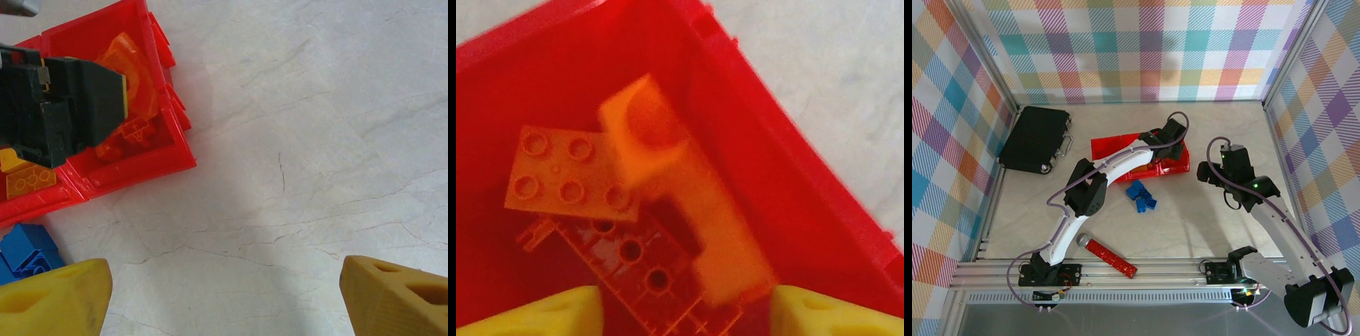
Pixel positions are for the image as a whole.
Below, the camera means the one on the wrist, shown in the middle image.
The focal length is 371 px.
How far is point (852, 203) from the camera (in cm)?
10.2
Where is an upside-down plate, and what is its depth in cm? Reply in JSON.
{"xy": [645, 292], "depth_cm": 14.1}
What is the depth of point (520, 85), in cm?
12.2
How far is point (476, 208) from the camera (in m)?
0.15
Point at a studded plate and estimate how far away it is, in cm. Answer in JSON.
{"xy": [565, 176], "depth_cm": 12.9}
